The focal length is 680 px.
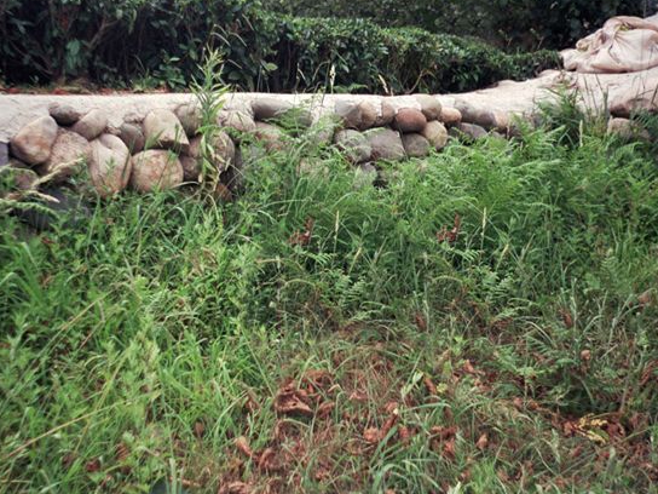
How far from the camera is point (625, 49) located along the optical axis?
7.18m

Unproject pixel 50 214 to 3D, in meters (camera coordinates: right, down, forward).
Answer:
(-1.37, -0.16, 3.32)

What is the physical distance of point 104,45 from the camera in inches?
203

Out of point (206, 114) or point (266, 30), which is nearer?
point (206, 114)

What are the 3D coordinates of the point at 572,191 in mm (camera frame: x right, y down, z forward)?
(1447, -328, 4068)

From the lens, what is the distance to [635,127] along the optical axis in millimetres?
4940

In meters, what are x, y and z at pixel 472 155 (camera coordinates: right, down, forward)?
(0.86, -0.55, 4.10)

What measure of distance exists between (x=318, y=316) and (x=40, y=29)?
10.7 ft

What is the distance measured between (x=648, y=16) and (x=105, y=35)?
318 inches

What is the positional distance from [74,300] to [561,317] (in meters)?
2.26

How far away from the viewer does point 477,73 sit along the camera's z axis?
24.8ft

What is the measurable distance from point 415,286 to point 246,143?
1.41m

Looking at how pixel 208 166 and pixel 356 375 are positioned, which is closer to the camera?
pixel 356 375

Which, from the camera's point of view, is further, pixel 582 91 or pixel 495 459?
pixel 582 91

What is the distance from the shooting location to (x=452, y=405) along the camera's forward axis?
275cm

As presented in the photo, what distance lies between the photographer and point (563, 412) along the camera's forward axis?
292 centimetres

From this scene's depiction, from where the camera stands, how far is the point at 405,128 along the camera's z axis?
4.84 m

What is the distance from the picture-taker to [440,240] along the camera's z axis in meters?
3.60

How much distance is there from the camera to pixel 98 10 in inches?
191

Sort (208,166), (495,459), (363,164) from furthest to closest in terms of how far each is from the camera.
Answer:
(363,164), (208,166), (495,459)

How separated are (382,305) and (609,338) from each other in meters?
1.02

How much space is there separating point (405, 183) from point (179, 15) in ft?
8.10

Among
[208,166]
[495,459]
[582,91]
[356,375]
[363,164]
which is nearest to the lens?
[495,459]
